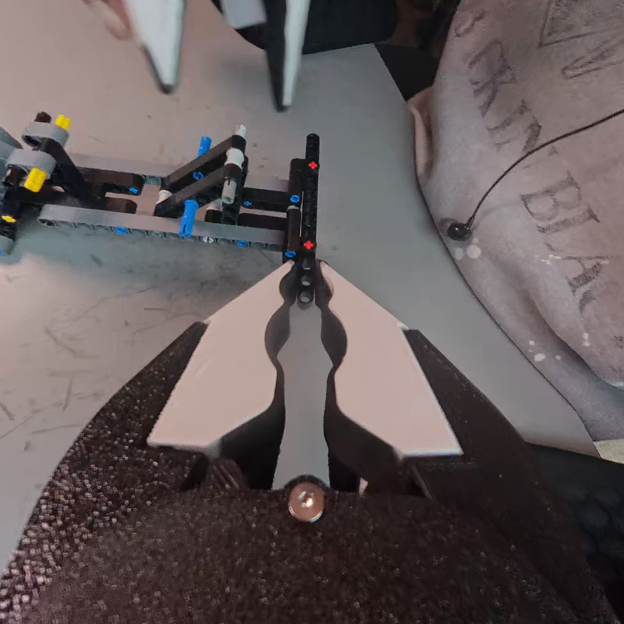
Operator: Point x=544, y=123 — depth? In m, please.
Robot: The camera is separated from point x=544, y=123 by 0.180m.
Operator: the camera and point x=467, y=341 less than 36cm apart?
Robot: yep
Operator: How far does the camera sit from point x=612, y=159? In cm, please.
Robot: Relative to the camera, point x=612, y=159 sits at a depth of 15.7cm.
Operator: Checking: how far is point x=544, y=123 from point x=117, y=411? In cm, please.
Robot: Taking depth into account, point x=544, y=123 and point x=117, y=411 are 24.6cm apart.
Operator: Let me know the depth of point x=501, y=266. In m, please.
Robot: The camera sees point x=501, y=266 at a depth of 0.203m.
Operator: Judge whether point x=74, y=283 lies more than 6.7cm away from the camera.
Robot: yep
